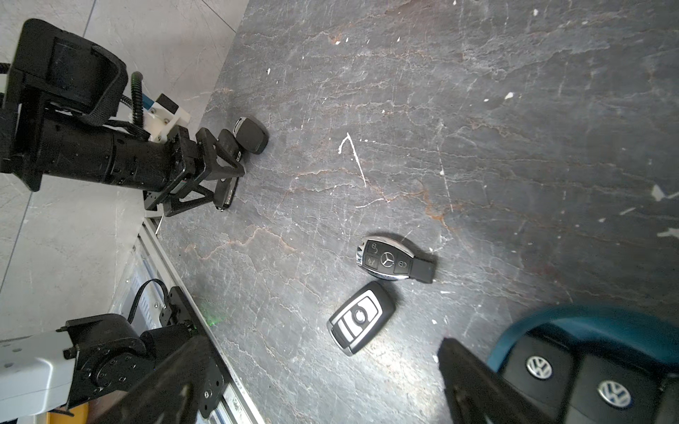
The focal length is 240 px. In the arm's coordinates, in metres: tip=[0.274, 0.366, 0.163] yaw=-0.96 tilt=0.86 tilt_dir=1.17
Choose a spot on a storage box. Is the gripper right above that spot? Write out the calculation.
Storage box: at (588, 315)
Going straight down, the gripper lands at: (413, 306)
Gap right in the image ≈ 0.098 m
Gap up in the image ≈ 0.009 m (measured in the arm's xy plane; from this camera angle, the point appears below the landing spot)
Image right, in the arm's axes = (cos(yaw), sin(yaw)) = (cos(-0.96), sin(-0.96)) = (0.574, -0.819)
Image up, in the arm's axes = (-sin(yaw), cos(yaw)) = (0.819, 0.574)
Move = gap right × image right + gap up × image up = 0.098 × (0.574, -0.819) + 0.009 × (0.819, 0.574) = (0.064, -0.075) m
Target = tip + move = (0.274, 0.366) + (0.064, -0.075) = (0.338, 0.291) m
Length of the move = √(0.064² + (-0.075)²) = 0.099 m
Lined up (within 0.02 m)? 0.099 ≥ 0.02, so no
